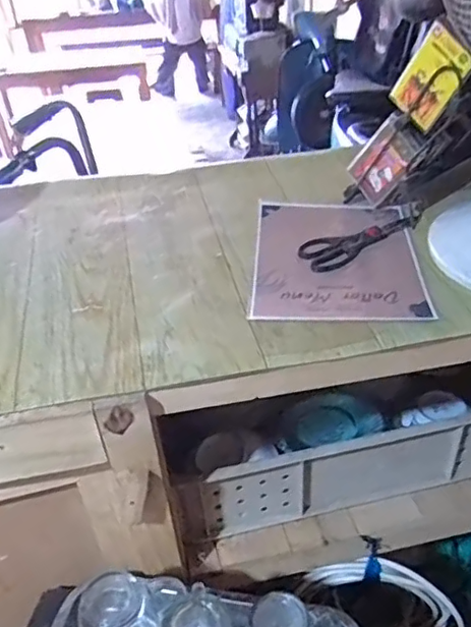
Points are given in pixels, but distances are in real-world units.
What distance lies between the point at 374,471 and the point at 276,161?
561 millimetres

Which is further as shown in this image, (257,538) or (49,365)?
(257,538)

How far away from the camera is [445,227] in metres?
0.800

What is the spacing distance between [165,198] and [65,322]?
32.5 cm

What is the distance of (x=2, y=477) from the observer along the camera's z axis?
1.950 ft

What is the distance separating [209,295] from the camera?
72.3 cm

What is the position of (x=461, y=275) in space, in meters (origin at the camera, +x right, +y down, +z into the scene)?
(0.278, -0.047, 0.723)

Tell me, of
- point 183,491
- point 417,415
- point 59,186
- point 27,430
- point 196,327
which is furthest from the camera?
point 59,186

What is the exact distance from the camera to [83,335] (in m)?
0.671

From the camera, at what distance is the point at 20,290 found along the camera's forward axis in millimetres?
758

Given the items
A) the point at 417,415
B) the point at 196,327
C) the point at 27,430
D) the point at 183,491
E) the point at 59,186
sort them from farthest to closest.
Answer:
the point at 59,186, the point at 417,415, the point at 183,491, the point at 196,327, the point at 27,430

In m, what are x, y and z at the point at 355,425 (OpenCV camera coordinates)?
(0.184, 0.172, 0.886)

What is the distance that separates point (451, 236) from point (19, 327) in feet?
1.804

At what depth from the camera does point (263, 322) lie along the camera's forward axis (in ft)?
2.209

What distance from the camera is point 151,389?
0.589m

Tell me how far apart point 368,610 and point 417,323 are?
0.638 m

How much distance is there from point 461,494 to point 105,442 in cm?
55.8

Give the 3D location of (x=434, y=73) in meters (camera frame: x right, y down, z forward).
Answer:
(0.238, -0.283, 0.725)

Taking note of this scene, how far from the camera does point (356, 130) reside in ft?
8.911

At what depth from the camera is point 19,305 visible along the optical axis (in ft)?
2.401

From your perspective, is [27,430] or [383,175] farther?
[383,175]

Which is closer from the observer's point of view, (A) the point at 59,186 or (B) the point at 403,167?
(B) the point at 403,167

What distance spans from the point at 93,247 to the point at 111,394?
0.315m
